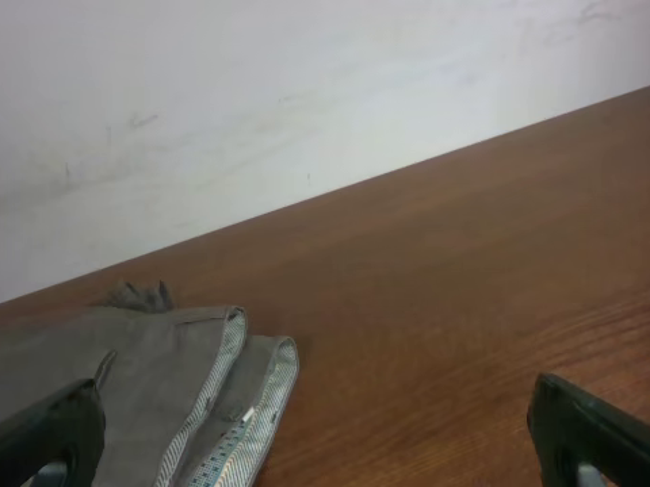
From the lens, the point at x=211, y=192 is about 0.602 m away.
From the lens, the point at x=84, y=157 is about 0.539 m away.
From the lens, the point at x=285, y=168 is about 0.616 m away.
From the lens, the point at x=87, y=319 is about 0.374 m away.
